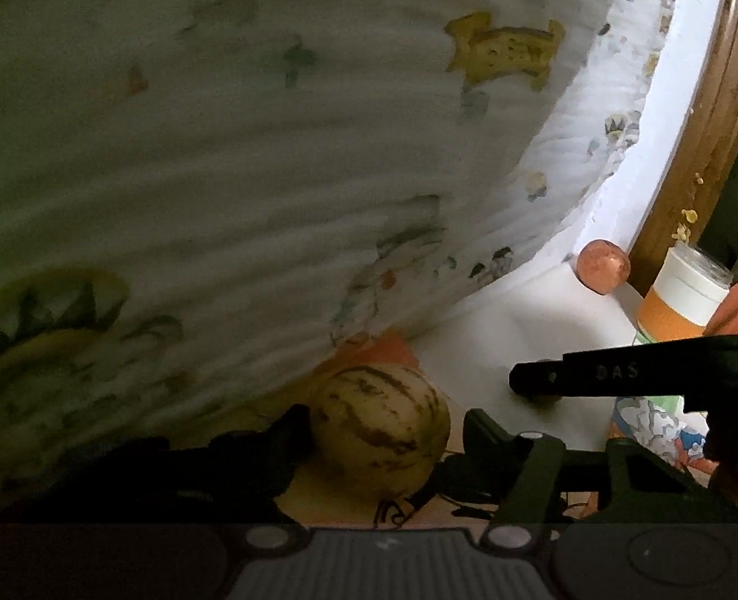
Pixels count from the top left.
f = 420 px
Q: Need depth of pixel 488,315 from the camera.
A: It's roughly 0.293m from the lens.
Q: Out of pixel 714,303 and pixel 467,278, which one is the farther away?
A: Farther: pixel 714,303
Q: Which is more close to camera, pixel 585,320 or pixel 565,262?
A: Should be pixel 585,320.
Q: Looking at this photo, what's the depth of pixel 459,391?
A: Depth: 0.215m.
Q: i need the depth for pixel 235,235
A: 0.079m or so.
